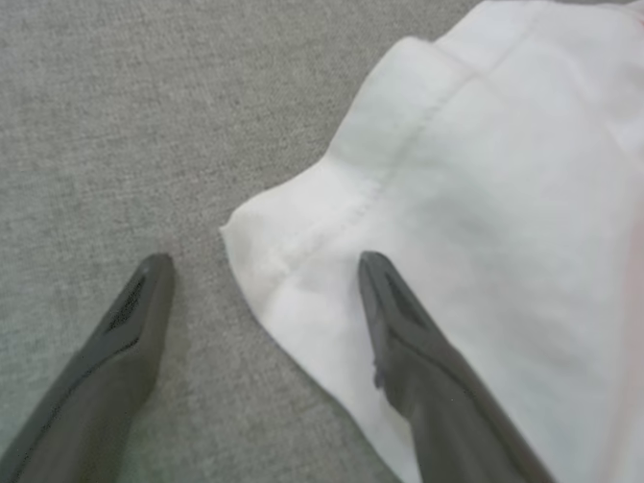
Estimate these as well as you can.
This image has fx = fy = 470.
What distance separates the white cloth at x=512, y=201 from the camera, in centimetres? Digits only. 11.0
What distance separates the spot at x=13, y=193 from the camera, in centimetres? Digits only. 9.2
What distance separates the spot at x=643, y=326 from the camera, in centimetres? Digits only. 11.1
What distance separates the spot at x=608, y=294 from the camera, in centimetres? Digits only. 10.4
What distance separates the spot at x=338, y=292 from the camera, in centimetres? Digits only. 10.4
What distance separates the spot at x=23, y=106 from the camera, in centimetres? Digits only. 10.2
